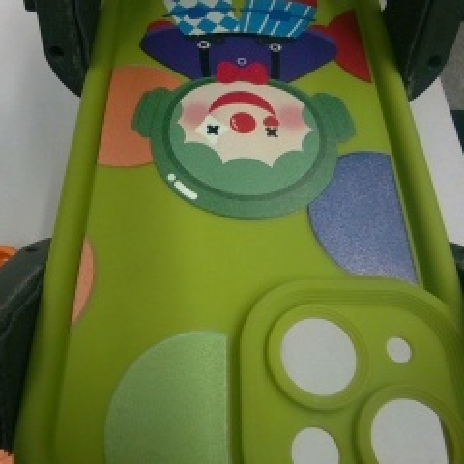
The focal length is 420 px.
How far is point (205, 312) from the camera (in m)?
0.062
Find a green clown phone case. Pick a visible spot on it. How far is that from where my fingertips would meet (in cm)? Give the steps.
Where the fingertips would meet: at (241, 256), depth ≈ 11.2 cm
Green clown phone case: at (229, 290), depth ≈ 6.3 cm
Forward = object depth − fingertip depth = 6.3 − 11.2 = -4.9 cm
Right of the fingertips ≈ -0.6 cm
Down from the fingertips ≈ 0.2 cm
Straight-line distance = √(forward² + right² + down²) = √((-4.9)² + (-0.6)² + 0.2²) = 4.9 cm
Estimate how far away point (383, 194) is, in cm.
7.0
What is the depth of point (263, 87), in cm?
8.2
